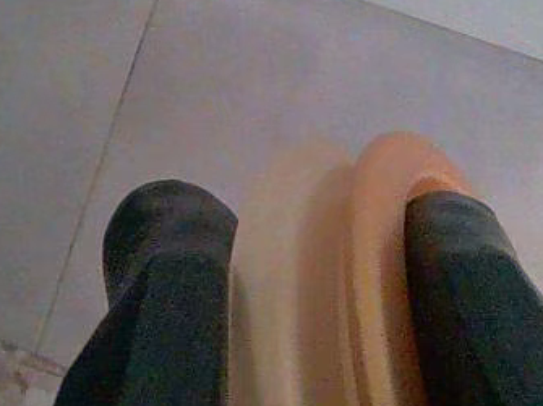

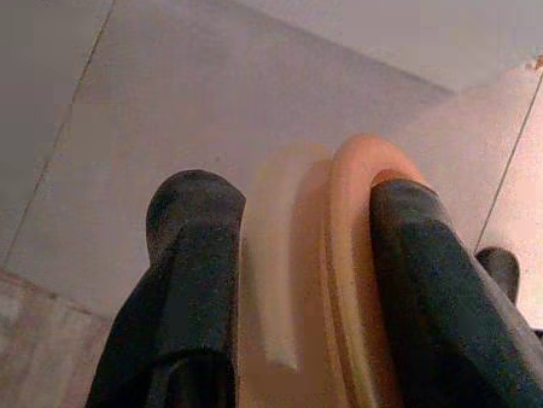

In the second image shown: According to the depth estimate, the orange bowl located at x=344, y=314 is 6.6 centimeters from the camera.
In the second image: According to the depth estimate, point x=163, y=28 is 63.9 centimeters from the camera.
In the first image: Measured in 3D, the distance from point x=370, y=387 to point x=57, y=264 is 64.5 centimeters.
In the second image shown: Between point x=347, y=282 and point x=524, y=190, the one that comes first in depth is point x=347, y=282.
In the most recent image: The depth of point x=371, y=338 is 6.5 centimeters.
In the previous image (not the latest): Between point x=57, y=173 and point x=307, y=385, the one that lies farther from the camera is point x=57, y=173.
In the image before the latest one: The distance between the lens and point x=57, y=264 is 66.7 centimeters.
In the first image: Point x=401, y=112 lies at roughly 61.6 centimeters from the camera.
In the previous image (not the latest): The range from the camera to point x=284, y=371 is 6.7 centimeters.
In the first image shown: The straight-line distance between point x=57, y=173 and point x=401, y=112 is 34.3 centimeters.
